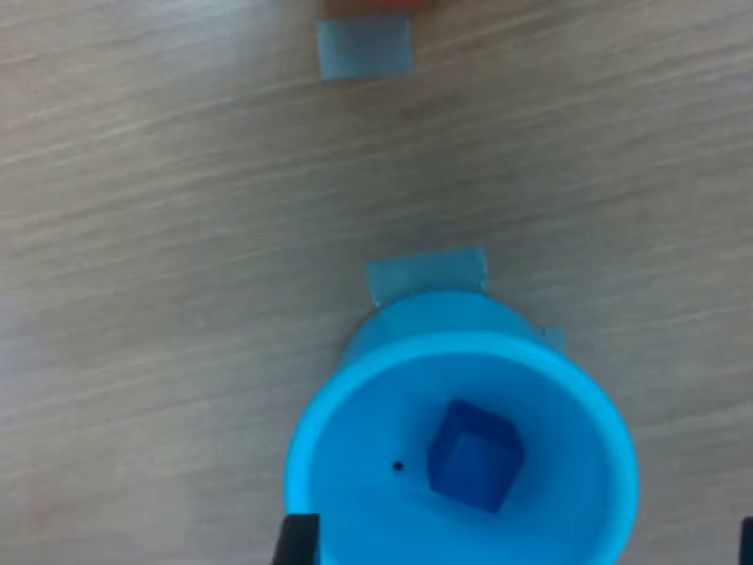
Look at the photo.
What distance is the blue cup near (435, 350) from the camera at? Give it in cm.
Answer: 19.5
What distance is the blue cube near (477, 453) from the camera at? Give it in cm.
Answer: 24.8
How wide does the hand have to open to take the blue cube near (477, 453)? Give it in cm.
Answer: 3.3
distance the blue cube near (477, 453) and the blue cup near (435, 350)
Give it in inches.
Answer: 2.8
